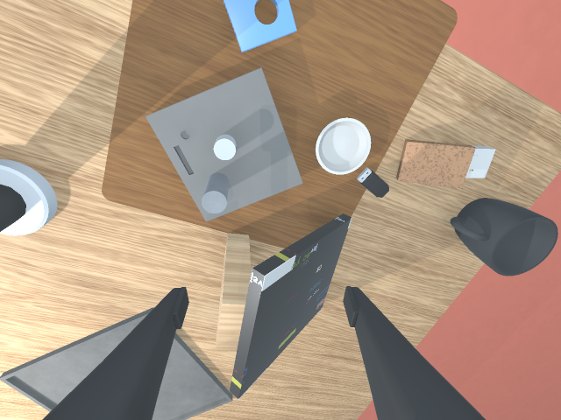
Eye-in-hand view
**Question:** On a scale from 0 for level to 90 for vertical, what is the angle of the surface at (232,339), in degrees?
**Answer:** 0 degrees.

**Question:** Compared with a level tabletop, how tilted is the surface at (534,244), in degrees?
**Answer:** 89 degrees.

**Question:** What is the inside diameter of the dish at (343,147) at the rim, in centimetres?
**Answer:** 6.3 cm.

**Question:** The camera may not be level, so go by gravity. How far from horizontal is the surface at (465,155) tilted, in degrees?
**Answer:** 21 degrees.

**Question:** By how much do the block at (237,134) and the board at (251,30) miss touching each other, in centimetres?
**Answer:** 2.0 cm.

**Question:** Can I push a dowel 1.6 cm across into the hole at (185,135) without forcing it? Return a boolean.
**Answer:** False

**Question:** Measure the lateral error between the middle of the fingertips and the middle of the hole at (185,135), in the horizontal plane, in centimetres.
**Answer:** 7.7 cm.

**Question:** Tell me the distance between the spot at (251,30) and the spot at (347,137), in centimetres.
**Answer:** 16.2 cm.

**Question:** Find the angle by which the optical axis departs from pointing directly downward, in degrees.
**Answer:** 27 degrees.

